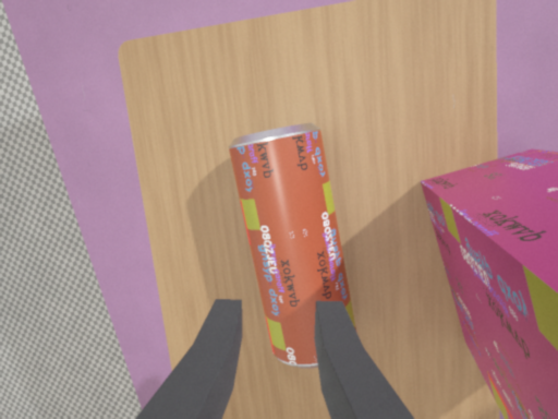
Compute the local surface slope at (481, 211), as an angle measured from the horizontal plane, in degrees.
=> 90
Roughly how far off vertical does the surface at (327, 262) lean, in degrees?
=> 43
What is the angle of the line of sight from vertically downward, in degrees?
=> 16
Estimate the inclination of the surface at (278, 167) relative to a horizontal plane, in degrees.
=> 10
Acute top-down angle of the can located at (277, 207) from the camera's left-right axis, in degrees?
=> 79
